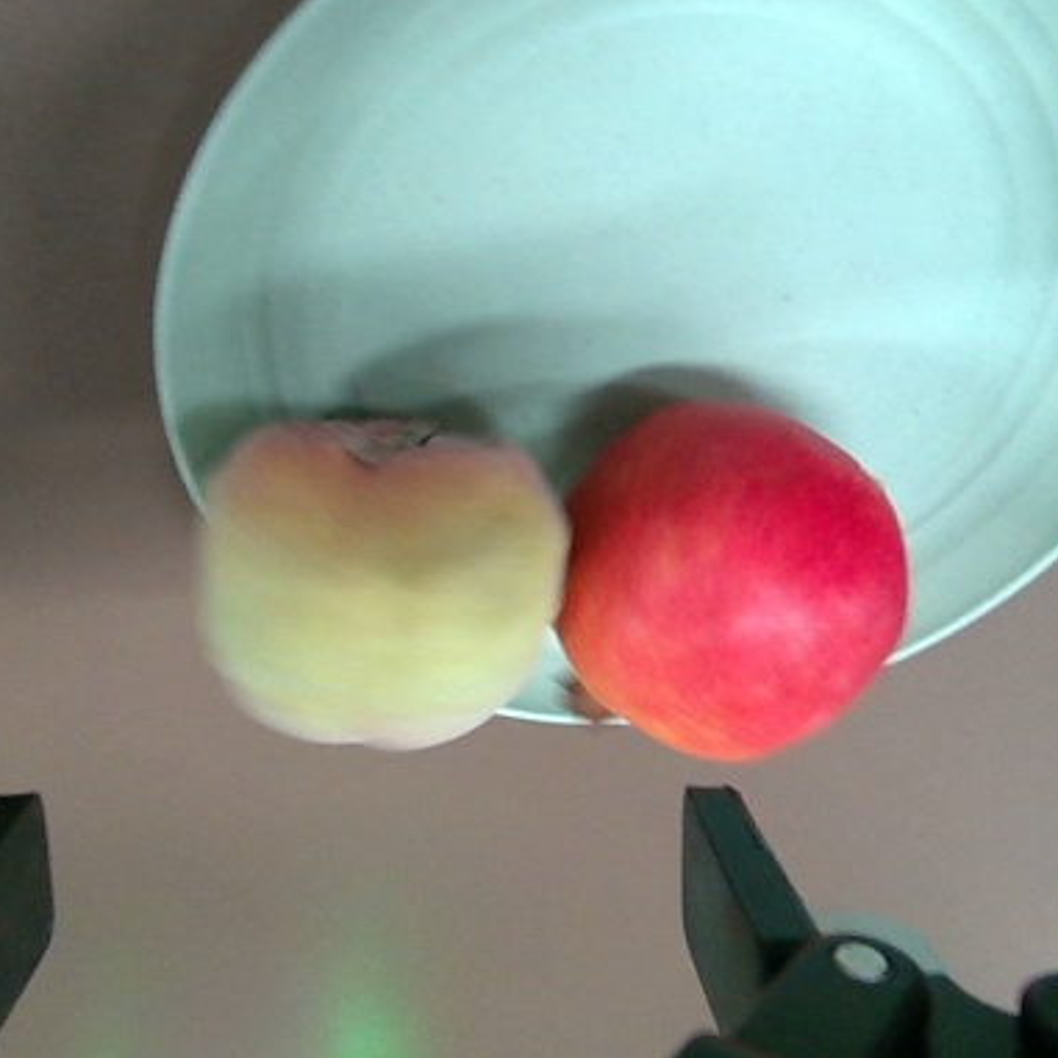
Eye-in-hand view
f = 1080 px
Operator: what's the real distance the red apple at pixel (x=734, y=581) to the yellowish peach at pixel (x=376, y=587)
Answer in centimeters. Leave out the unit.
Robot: 7.3
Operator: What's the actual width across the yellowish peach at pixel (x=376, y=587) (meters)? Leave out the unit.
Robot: 0.078
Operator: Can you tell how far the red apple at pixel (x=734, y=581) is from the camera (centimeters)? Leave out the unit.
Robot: 22.0
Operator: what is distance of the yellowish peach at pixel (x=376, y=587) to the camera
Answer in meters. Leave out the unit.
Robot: 0.214
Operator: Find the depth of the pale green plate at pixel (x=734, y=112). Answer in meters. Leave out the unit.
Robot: 0.220
